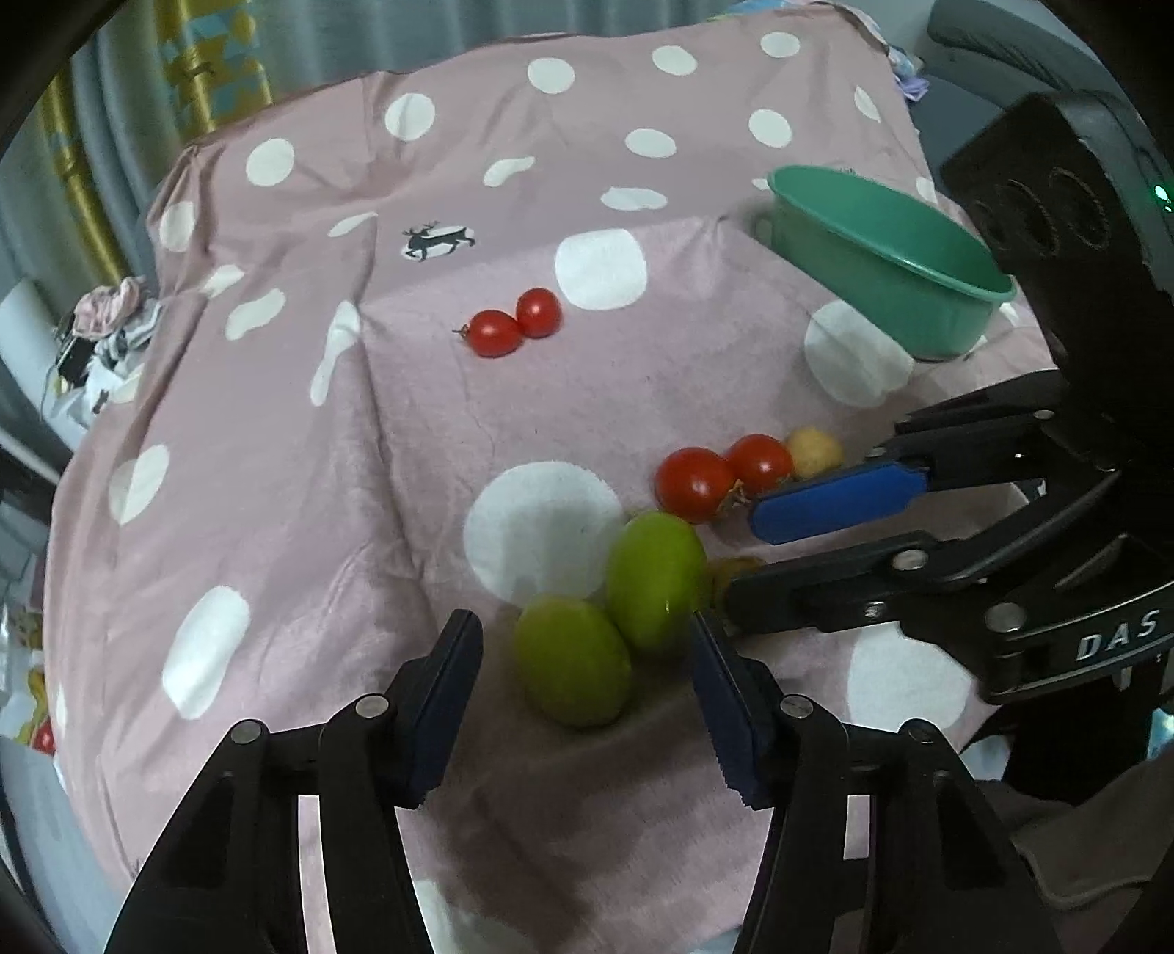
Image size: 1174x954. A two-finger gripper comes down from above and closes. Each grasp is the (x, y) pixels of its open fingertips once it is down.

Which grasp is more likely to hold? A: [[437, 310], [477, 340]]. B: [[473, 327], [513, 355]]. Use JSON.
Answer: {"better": "B", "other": "finger_hits_object"}

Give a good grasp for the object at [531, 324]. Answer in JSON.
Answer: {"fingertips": [[451, 353], [572, 307]]}

